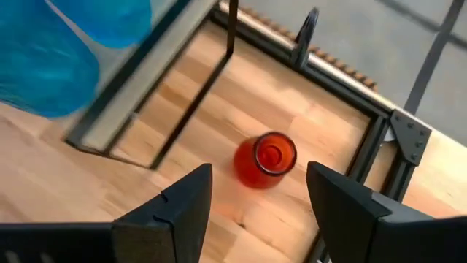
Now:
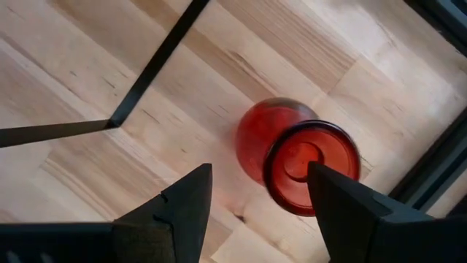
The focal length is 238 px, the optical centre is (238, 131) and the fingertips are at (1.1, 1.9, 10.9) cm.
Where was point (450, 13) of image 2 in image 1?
[336, 87]
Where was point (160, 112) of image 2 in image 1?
[181, 159]
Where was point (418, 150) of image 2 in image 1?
[344, 162]
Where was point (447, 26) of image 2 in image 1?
[338, 94]
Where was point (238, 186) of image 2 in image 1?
[237, 201]
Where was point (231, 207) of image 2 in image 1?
[233, 217]
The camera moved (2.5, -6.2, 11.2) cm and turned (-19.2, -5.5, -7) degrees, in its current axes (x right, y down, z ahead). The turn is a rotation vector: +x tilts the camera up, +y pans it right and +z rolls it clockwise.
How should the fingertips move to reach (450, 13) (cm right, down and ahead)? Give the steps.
Same point in image 1: (336, 87)
Lens distortion: small
With the camera's turn undone = (336, 87) rotated by (19.2, 5.5, 7) degrees = (390, 8)
Shift in x = 390 − 450 = -60 px
Pixels from centre = 390 − 238 = 152 px
Depth = (focal length × move right − pixels from centre × move ahead) / shift = (238 × 2.5 − 152 × 11.2) / (-60) = (595 − 1702.4) / (-60) = -1107.4 / (-60) = 18.5 cm
Right of the camera ≈ 16.7 cm
Down from the camera ≈ -9.3 cm
Offset = (right, down, depth) − fingertips = (16.7, -9.3, 18.5) − (1.1, 1.9, 10.9) = (15.6, -11.2, 7.6) cm
Between the fingers? no
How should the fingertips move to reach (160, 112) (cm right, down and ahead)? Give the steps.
Same point in image 1: (181, 159)
Lens distortion: small
With the camera's turn undone = (181, 159) rotated by (19.2, 5.5, 7) degrees = (206, 73)
Shift in x = 206 − 160 = 46 px
Pixels from centre = 206 − 238 = -32 px
Depth = (focal length × move right − pixels from centre × move ahead) / shift = (238 × 2.5 − (-32) × 11.2) / 46 = (595 − (-358.4)) / 46 = 953.4 / 46 = 20.7 cm
Right of the camera = (x − centre x) × depth / focal length = (160 − 238) × 20.7 / 238 = -6.8 cm
Down from the camera = (y − centre y) × depth / focal length = (112 − 131) × 20.7 / 238 = -1.7 cm
Offset = (right, down, depth) − fingertips = (-6.8, -1.7, 20.7) − (1.1, 1.9, 10.9) = (-7.9, -3.6, 9.8) cm
Between the fingers? no
